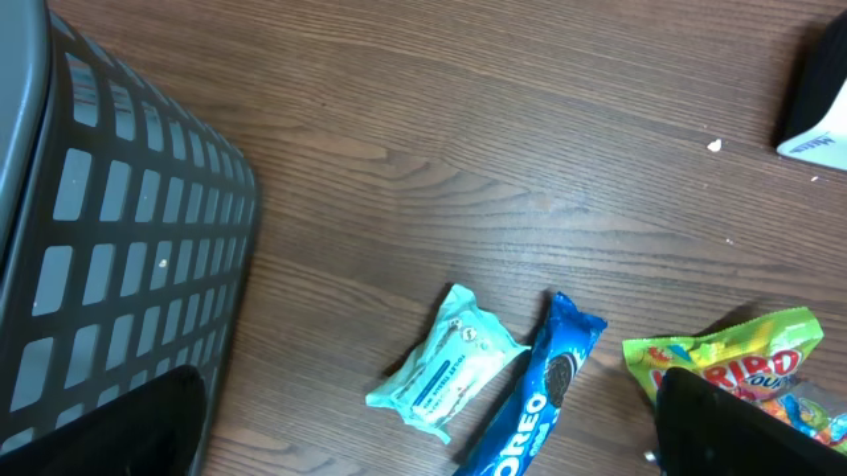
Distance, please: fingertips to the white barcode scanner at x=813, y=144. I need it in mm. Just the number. 405
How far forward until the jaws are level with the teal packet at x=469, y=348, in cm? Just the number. 21.0
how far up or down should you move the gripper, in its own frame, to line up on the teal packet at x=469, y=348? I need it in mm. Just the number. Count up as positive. -166
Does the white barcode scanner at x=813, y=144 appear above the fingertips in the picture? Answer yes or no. yes
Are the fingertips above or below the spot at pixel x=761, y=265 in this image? below
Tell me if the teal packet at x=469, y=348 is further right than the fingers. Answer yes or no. yes
